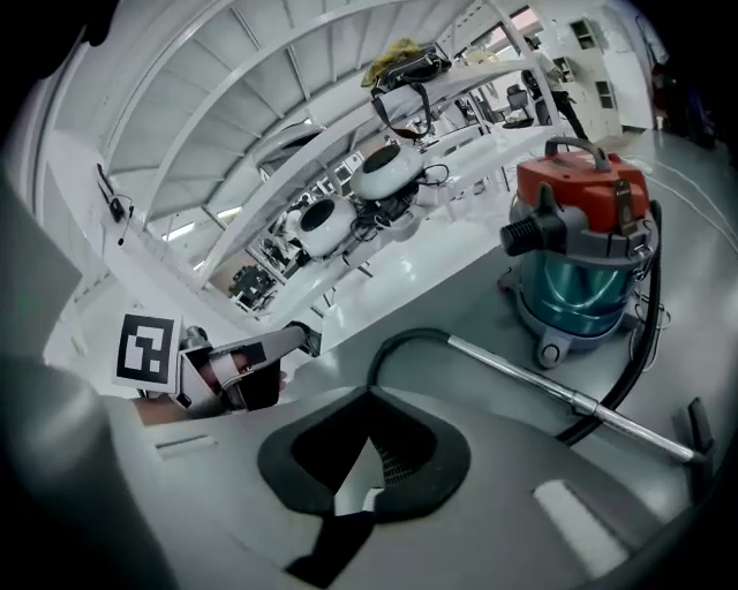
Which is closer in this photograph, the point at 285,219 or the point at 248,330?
the point at 248,330

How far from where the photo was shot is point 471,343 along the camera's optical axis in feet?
1.512

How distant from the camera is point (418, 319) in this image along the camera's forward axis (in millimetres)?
702

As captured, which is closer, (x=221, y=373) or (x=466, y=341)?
(x=221, y=373)

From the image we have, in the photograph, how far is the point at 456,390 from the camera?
1.452 ft

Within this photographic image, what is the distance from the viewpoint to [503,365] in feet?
1.209

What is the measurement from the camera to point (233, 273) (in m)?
4.330

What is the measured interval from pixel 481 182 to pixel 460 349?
2107 mm

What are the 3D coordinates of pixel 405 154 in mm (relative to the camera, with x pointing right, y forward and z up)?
(131, 523, 529)

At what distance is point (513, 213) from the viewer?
0.284m

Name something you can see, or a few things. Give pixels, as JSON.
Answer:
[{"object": "wand", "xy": [543, 380]}, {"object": "nozzle", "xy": [700, 433]}]

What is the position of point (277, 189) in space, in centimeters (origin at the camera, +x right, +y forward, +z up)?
(-30.6, 48.4, 36.7)

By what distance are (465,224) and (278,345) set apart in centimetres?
139.6

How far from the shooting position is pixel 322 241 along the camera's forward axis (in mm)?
649

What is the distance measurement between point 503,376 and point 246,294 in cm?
538.9

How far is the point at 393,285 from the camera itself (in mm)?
1184

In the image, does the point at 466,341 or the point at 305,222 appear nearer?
the point at 466,341

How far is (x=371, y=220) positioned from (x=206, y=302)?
85.5cm
